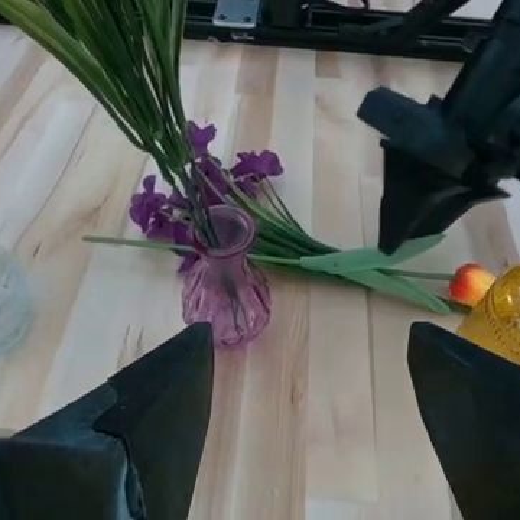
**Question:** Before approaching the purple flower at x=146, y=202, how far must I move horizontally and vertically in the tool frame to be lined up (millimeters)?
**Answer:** Aligning the claw with the purple flower at x=146, y=202 in the gripper frame takes 107 millimeters left and 24 millimeters down.

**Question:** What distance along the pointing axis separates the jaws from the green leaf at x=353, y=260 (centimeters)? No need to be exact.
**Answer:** For the fingertips to be even with the green leaf at x=353, y=260, the arm must advance 23 centimeters.

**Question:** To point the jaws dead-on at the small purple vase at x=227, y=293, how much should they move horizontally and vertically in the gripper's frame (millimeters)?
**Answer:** Aligning the claw with the small purple vase at x=227, y=293 in the gripper's own frame takes 36 millimeters left and 60 millimeters down.

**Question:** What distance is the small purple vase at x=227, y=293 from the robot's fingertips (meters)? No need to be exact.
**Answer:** The straight-line distance between the gripper tips and the small purple vase at x=227, y=293 is 0.18 meters.

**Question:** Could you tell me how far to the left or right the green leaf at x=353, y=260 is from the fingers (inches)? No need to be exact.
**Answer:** The lateral offset of the green leaf at x=353, y=260 from the gripper fingertips is 2 inches right.

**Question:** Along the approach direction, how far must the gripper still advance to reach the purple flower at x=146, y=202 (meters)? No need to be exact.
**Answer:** The forward distance from the fingertips along the approach axis to the purple flower at x=146, y=202 is 0.26 meters.

